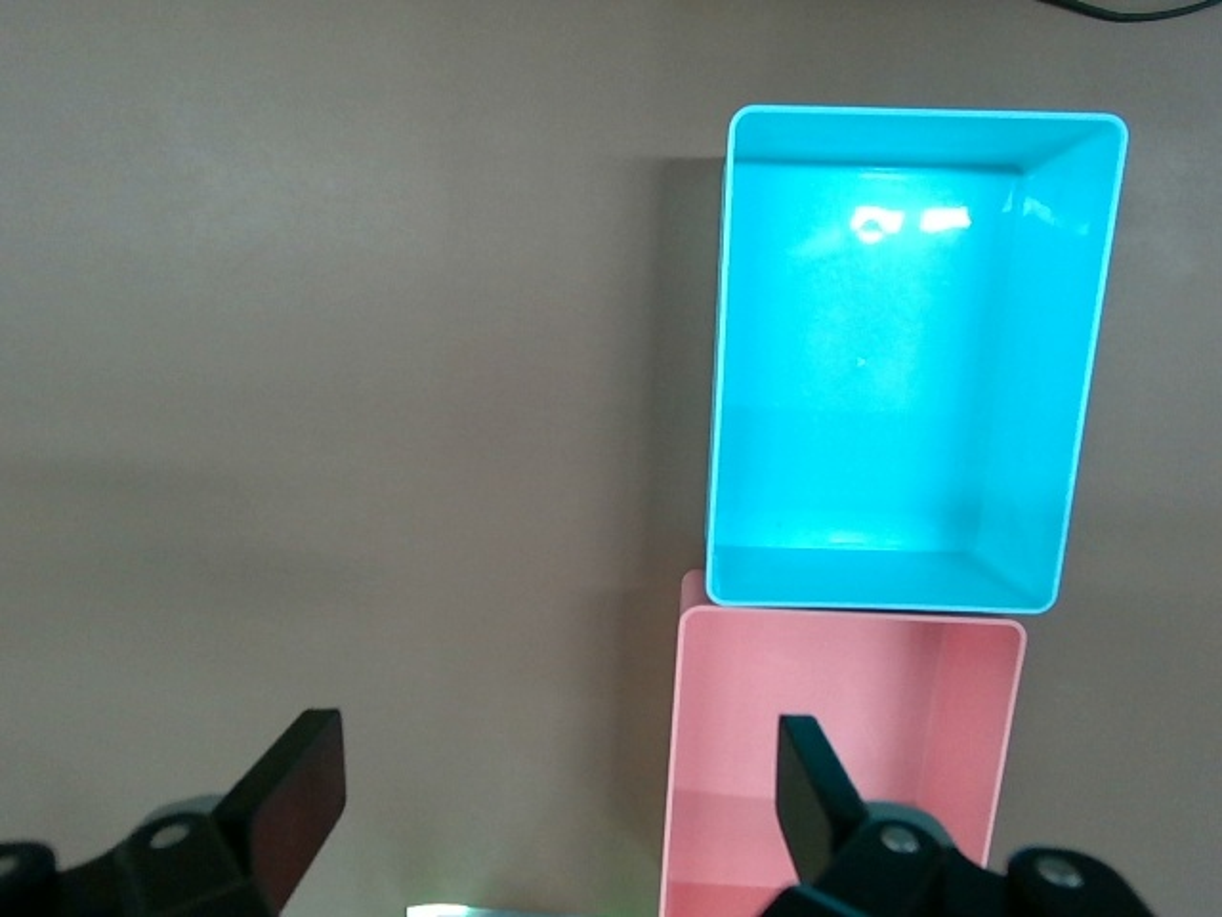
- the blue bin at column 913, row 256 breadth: 24.5 cm
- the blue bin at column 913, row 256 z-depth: 54.7 cm
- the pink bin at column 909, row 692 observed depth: 61.8 cm
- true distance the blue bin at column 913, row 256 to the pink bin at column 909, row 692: 35.4 cm
